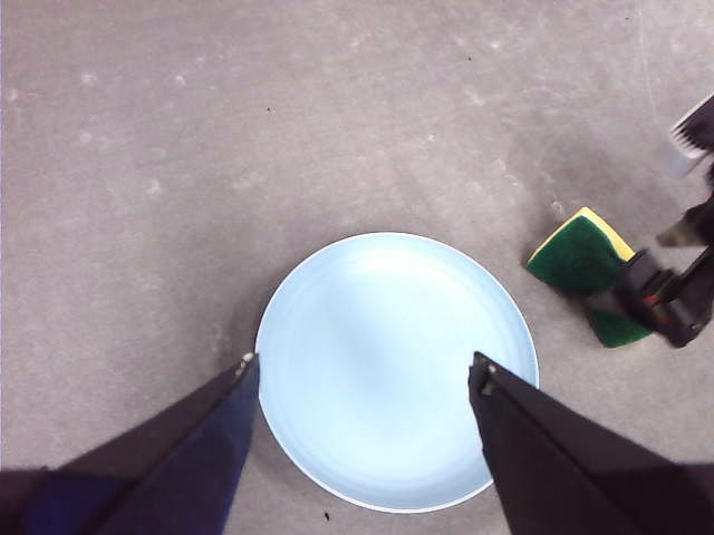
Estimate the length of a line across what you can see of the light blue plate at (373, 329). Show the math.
True size ≈ 20.0 cm
Edges: (333, 492), (447, 246)
Apparent size = √((447 − 333)² + (492 − 246)²) = 271 px
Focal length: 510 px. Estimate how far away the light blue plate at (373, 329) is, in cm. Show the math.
Distance from the camera = focal length × true size / apparent size = 510 × 20.0 / 271 = 37.6 cm
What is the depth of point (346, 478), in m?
0.330
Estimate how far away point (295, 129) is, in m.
0.479
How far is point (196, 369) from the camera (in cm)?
36.5
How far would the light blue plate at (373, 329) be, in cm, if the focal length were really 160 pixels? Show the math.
Distance from the camera = focal length × true size / apparent size = 160 × 20.0 / 271 = 11.8 cm
